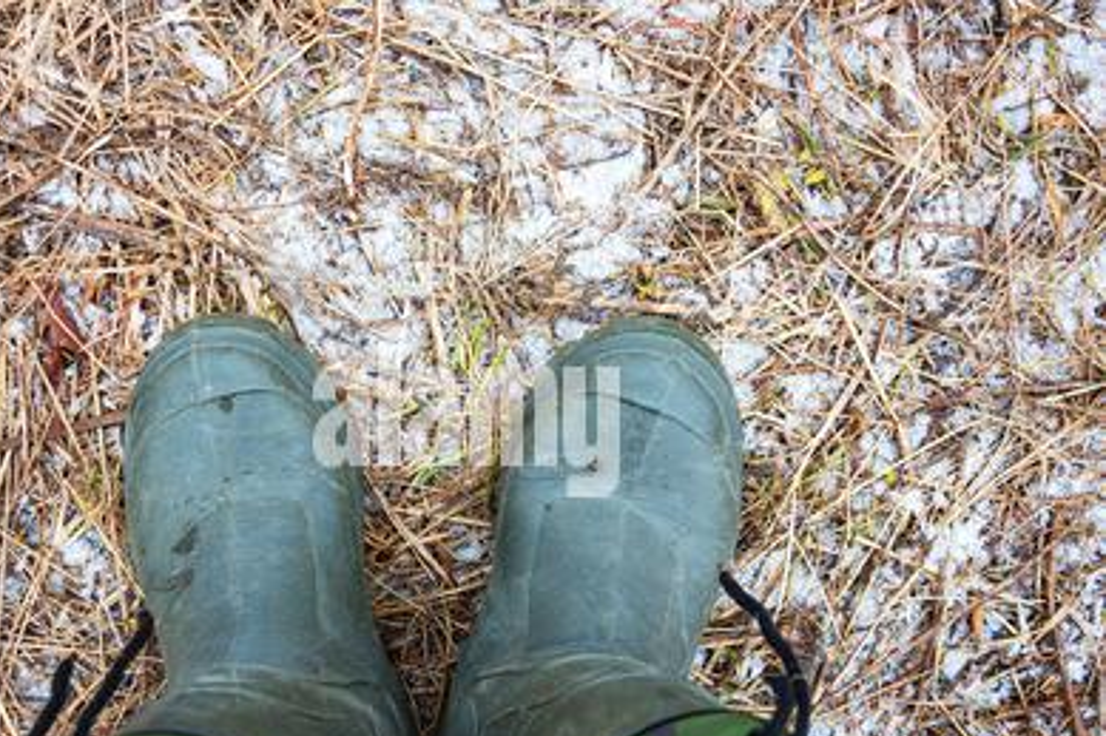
Prompt: I want to know how far the green rubber boot seen at (265, 586) is from the pair of boots seen at (319, 652). Give it in cm. Number only.
Response: 4.4

Prompt: I want to know how far the pair of boots is from the camera. Give it in cm. Number only.
Response: 80.7

Prompt: How far is the green rubber boot seen at (265, 586) from me, looking through this camera? Give it in cm. Number only.
Response: 82.6

Prompt: In this picture, how far from the camera is pixel (951, 734)? Give it in cm. Number only.
Response: 92.0

Prompt: how far away is pixel (191, 566) from the camera in this shot
Give it in cm. Number only.
Response: 84.0

Prompt: Give an estimate of the distance between pixel (140, 390) and pixel (843, 171). Give it in cm. Number only.
Response: 37.0

Prompt: Tell me how far into the scene pixel (843, 171) sits, measured from the camera. Give it in cm. Number only.
Response: 89.5

Prompt: Estimate how far from the lens pixel (140, 390) is. Give it in cm. Number only.
Response: 87.6

